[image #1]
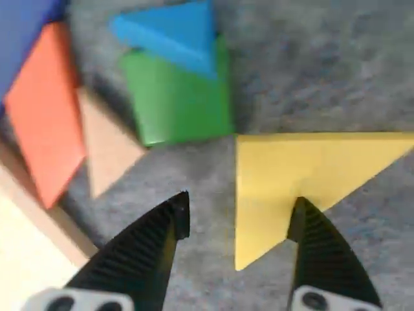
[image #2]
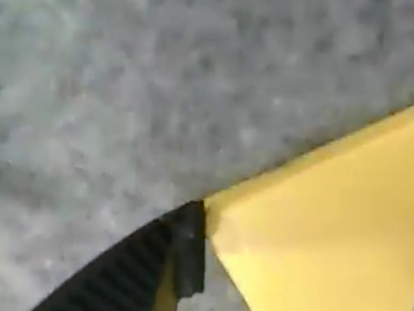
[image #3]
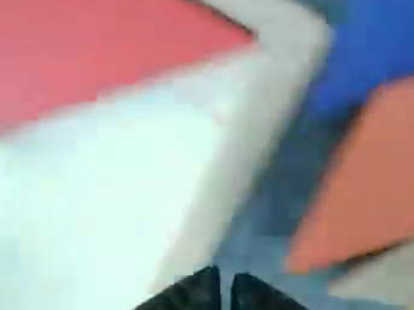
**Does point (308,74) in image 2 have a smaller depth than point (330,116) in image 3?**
yes

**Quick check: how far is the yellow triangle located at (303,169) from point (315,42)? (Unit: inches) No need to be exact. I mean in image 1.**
about 2 inches

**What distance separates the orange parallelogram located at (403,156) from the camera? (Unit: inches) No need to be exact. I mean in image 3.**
about 5 inches

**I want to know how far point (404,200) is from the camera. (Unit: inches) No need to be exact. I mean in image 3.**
about 5 inches

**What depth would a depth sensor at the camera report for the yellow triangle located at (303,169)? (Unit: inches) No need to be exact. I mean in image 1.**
about 5 inches

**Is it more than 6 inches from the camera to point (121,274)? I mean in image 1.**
no

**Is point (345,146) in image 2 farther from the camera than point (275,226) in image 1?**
no

